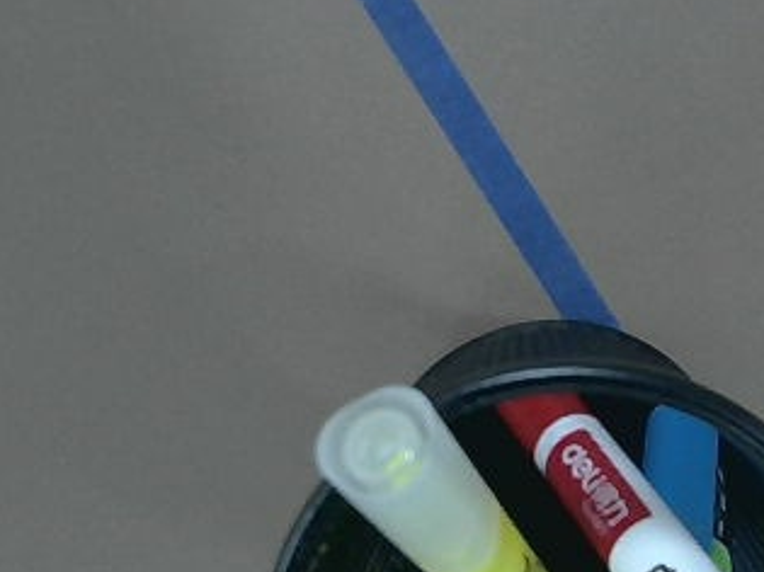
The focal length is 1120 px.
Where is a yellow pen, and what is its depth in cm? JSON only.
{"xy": [389, 456], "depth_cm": 13.9}
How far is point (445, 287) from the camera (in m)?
0.249
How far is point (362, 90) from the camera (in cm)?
24.3
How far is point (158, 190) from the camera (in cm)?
24.5
